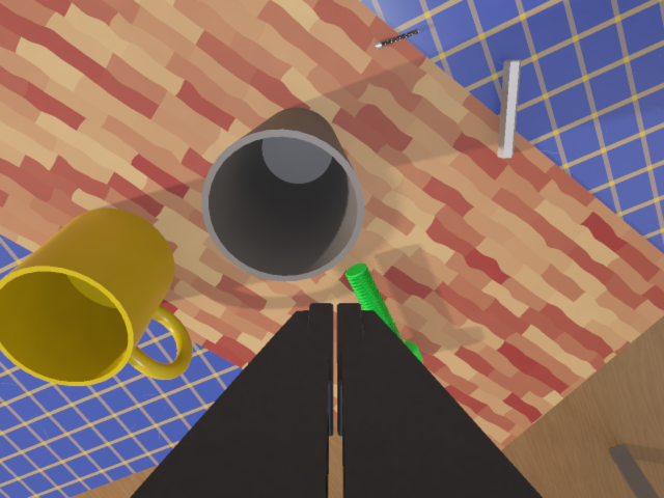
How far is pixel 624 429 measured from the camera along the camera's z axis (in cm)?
141.3

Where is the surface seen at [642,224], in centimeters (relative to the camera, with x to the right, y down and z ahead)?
(20.9, -1.6, 34.4)

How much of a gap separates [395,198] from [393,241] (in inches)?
1.21

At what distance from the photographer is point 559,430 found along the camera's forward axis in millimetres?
1414

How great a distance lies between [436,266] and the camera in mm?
356

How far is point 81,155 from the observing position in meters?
0.322

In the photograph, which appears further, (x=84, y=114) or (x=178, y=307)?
(x=178, y=307)

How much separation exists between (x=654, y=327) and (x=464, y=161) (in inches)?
47.56

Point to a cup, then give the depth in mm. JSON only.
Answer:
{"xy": [284, 198], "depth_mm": 305}

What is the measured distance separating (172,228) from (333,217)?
13.4 centimetres

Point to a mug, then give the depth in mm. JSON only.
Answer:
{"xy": [79, 316], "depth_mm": 345}

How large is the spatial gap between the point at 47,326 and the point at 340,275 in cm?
19.1

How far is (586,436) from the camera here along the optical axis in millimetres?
1424

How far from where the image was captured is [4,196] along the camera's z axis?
0.334 m

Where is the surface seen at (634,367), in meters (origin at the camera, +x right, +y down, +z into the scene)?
(0.780, 0.306, 1.321)

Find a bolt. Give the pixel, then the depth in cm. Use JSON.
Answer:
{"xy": [396, 38], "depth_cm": 28.9}

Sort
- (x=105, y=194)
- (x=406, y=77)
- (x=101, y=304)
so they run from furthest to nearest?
(x=101, y=304)
(x=105, y=194)
(x=406, y=77)

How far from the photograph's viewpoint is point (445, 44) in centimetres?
29.5

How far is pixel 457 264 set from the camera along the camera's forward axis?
0.356 meters

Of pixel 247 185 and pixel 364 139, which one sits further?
pixel 364 139
